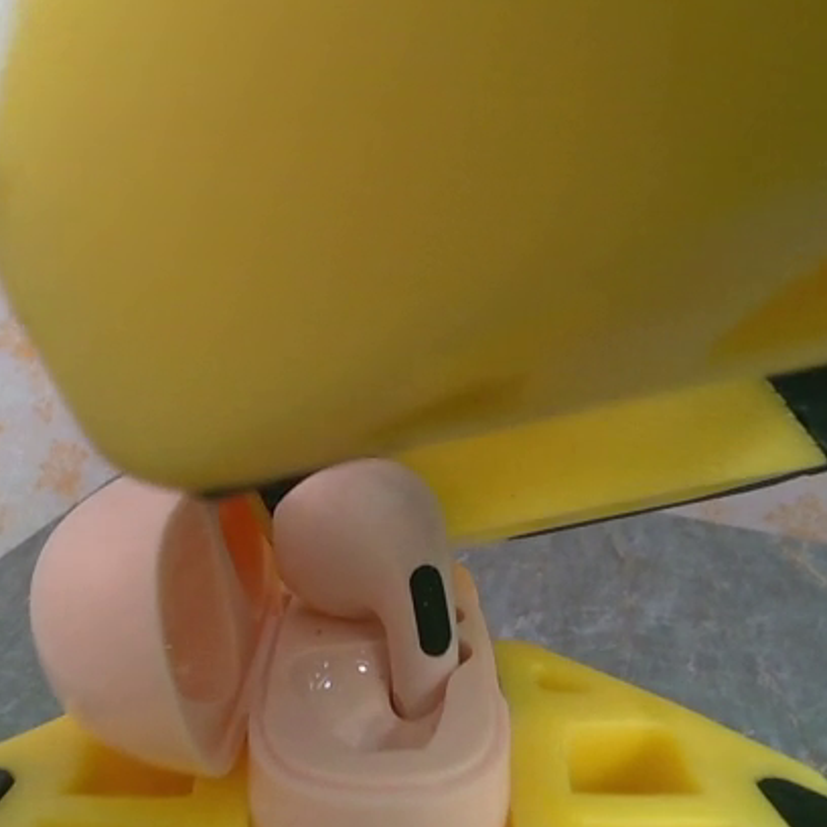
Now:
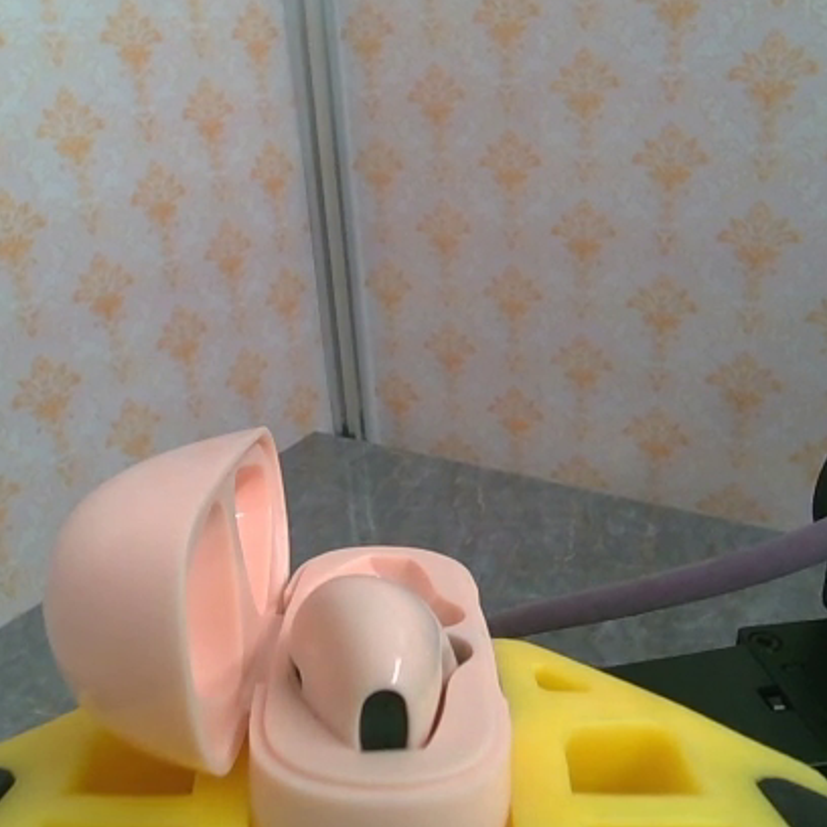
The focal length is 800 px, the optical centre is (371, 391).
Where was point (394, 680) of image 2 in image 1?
moved
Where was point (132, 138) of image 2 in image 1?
out of view
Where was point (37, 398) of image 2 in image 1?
out of view
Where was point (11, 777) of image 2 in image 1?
on the gripper
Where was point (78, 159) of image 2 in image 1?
out of view
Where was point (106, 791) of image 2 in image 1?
on the gripper
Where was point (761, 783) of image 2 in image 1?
on the gripper
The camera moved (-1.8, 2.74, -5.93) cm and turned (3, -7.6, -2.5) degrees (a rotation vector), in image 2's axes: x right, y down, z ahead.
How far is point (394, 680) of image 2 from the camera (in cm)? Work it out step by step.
Same point in image 1: it moved, so can't triangulate
Depth ≈ 5.6 cm
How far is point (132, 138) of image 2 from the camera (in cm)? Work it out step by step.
Same point in image 1: out of view, so can't triangulate
Depth ≈ 64.1 cm
